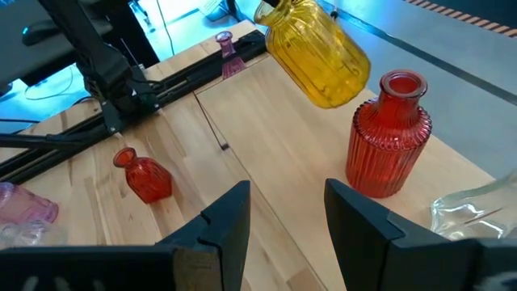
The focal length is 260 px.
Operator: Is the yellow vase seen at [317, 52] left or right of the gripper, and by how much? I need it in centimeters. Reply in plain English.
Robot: With respect to the gripper tips, the lateral displacement of the yellow vase seen at [317, 52] is 3 centimeters to the right.
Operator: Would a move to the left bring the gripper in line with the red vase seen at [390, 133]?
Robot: No.
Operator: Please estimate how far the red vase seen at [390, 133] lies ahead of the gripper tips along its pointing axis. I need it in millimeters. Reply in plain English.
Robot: The remaining forward travel before the fingers are even with the red vase seen at [390, 133] is 94 millimeters.
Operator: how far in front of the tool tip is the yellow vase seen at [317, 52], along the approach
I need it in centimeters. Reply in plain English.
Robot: The remaining forward travel before the fingers are even with the yellow vase seen at [317, 52] is 14 centimeters.
